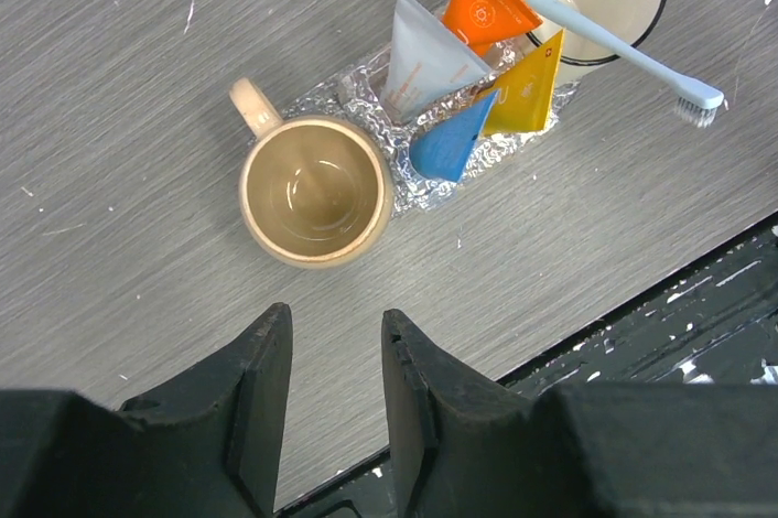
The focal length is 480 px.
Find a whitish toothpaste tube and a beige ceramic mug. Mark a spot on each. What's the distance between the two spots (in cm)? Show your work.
Whitish toothpaste tube: at (434, 66), depth ≈ 21.9 cm
Beige ceramic mug: at (314, 182), depth ≈ 36.2 cm
Gap in the image plane ≈ 7.1 cm
Depth gap = 36.2 - 21.9 = 14.3 cm
Total distance = √(gap in the image plane² + depth gap²) = √(7.1² + 14.3²) = 16.0 cm
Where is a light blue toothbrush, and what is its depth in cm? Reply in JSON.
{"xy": [701, 99], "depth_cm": 22.0}
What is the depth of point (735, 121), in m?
0.372
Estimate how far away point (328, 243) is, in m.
0.326
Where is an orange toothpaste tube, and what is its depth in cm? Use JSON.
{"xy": [487, 15], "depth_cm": 23.2}
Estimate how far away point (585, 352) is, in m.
0.392
